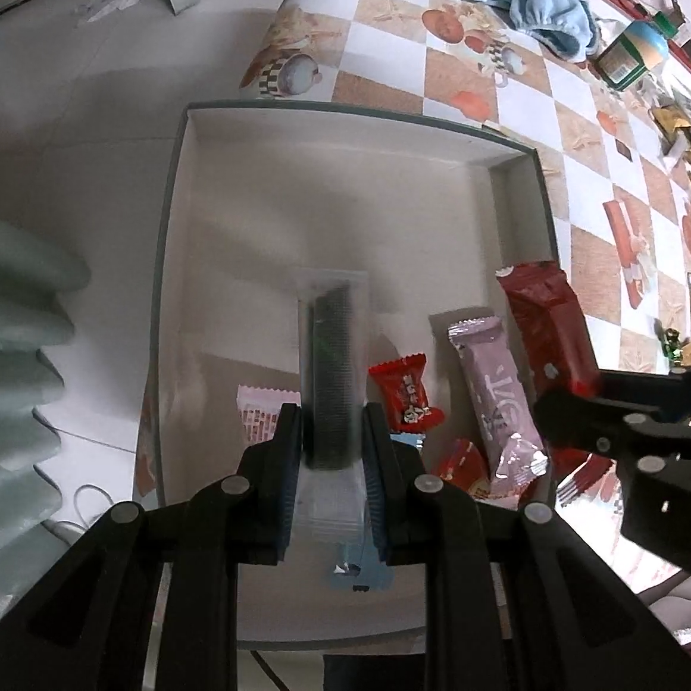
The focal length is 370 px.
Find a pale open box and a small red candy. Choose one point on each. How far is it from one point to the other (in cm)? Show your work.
Pale open box: at (338, 168), depth: about 18.9 cm
Small red candy: at (407, 394), depth: about 16.8 cm
Offset in the image plane: about 12.3 cm
Depth offset = 18.9 - 16.8 = 2.1 cm
Distance = sqrt(offset in the image plane^2 + depth offset^2) = sqrt(12.3^2 + 2.1^2) = 12.5 cm
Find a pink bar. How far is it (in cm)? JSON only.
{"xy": [496, 400], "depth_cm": 17.0}
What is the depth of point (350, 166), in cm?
19.0
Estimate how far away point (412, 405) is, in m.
0.167
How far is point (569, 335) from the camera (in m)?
0.114
